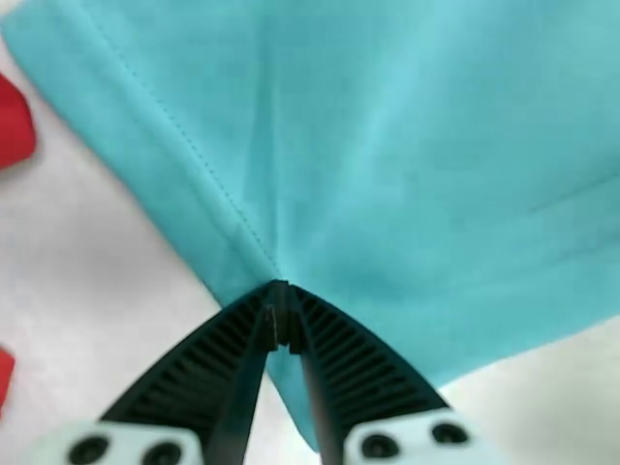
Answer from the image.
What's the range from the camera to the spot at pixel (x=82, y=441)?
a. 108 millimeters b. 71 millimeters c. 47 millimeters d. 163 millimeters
b.
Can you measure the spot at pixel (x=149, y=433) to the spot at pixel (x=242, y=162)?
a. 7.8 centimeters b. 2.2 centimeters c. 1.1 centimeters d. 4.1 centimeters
a.
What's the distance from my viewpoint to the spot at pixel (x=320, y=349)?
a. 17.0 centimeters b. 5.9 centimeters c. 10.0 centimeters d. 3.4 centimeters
c.
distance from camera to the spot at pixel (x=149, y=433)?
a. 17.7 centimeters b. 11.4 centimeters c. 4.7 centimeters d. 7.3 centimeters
d.
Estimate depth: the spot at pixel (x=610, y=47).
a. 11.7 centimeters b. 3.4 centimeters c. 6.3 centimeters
a.
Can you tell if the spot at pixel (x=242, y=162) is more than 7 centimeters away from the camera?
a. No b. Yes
b.
